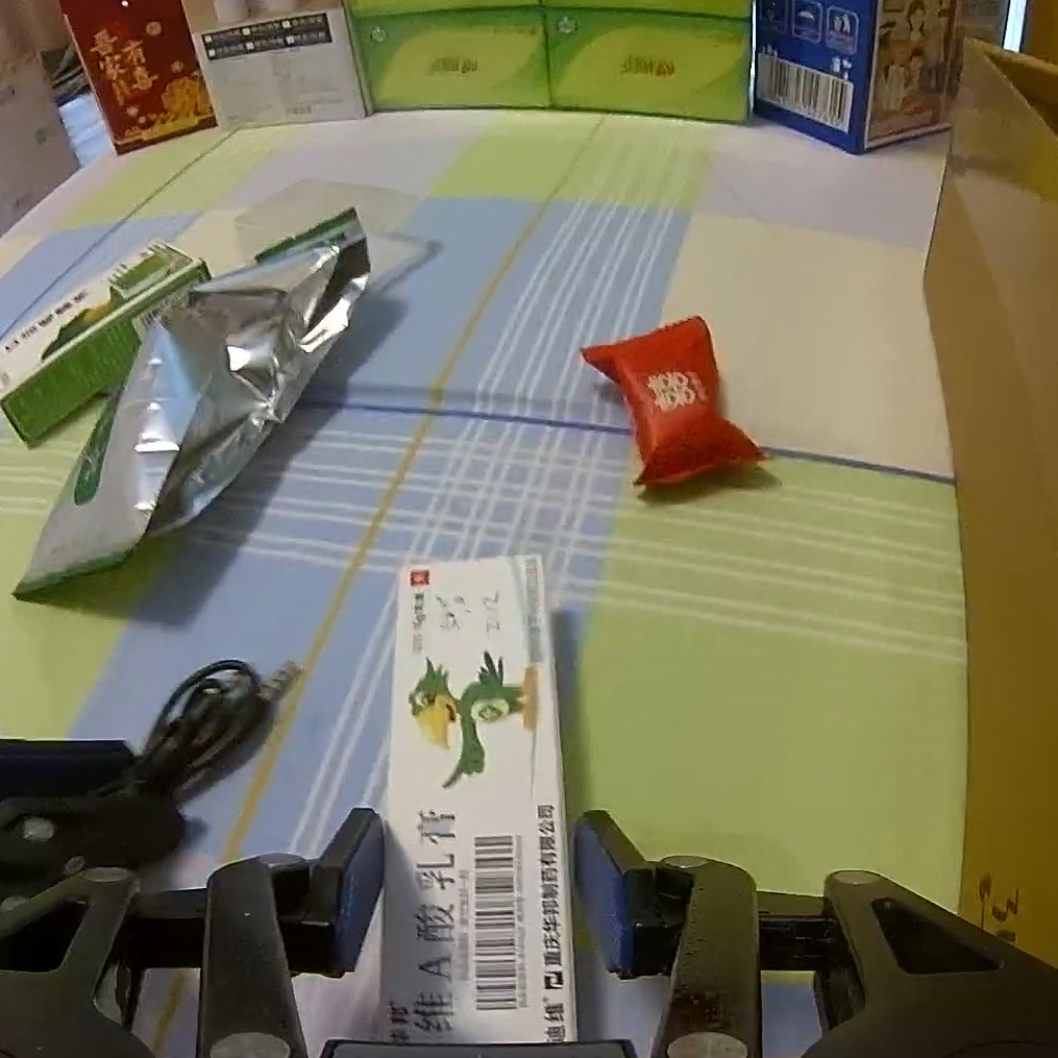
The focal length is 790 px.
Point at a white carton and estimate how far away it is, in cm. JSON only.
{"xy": [476, 929], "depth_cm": 13.4}
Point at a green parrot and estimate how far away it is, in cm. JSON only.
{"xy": [488, 698], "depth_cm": 17.5}
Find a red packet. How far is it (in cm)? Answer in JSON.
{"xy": [128, 25], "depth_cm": 41.0}
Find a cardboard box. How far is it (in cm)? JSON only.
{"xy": [610, 58], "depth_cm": 39.2}
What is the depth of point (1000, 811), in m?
0.148
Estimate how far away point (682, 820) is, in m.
0.186
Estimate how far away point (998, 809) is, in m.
0.151
